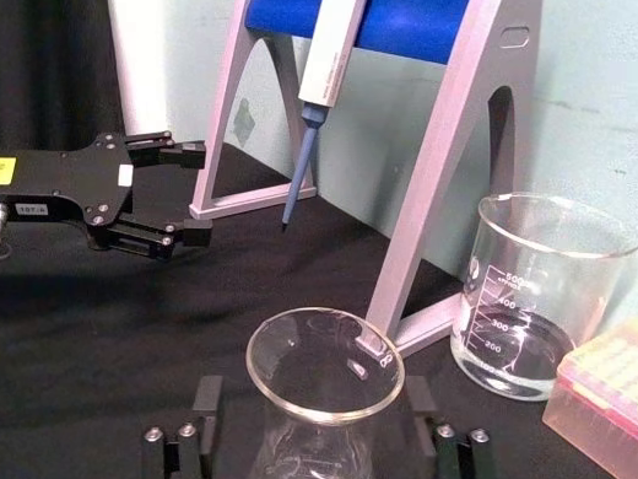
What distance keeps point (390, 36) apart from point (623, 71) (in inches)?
5.98

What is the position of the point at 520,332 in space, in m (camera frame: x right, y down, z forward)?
(0.128, 0.059, 0.315)

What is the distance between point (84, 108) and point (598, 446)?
959 mm

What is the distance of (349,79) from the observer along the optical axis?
0.542m

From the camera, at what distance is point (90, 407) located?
11.71 inches

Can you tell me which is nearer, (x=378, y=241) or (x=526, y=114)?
(x=526, y=114)

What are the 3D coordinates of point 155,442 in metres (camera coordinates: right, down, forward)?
(-0.046, 0.057, 0.131)

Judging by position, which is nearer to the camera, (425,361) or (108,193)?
(108,193)

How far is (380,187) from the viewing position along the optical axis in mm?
540

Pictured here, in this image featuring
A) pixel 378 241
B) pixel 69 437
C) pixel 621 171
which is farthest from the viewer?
pixel 378 241

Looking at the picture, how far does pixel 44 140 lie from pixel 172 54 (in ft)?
0.957

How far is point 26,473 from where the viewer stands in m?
0.255

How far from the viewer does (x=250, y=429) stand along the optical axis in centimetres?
29.5

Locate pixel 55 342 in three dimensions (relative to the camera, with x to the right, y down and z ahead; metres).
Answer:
(-0.195, 0.076, 0.346)

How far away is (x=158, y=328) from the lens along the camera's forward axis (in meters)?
0.370

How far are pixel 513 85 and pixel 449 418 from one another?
0.704 feet

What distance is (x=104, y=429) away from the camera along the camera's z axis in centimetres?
28.4

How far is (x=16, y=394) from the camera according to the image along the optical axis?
0.984 ft

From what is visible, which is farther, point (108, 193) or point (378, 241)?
point (378, 241)

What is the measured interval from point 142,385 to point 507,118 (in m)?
0.302

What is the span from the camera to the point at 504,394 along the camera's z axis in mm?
335

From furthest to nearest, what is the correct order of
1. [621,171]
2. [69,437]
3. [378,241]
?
1. [378,241]
2. [621,171]
3. [69,437]

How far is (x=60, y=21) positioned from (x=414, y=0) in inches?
30.19
